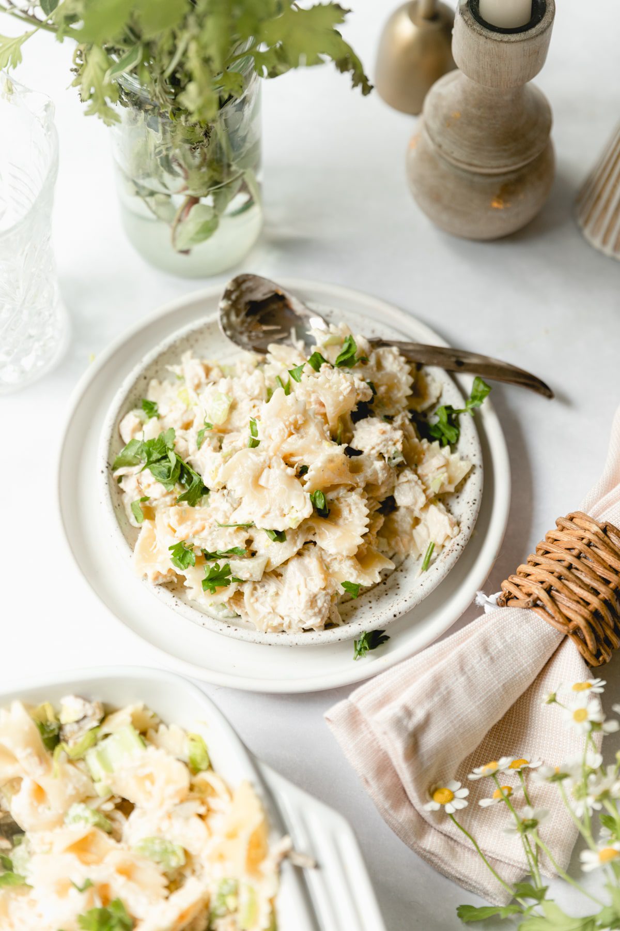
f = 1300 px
the white charger plate seen at x=214, y=644 real width: 24.9 cm
camera-to-speckled ceramic bowl seen at x=372, y=599 distance: 73.1 cm
the chopped celery piece seen at x=112, y=751 measured length: 3.1 cm
the chopped celery piece seen at x=112, y=751 depth: 64.5 cm
the speckled ceramic bowl seen at x=372, y=599 est. width: 21.5 cm
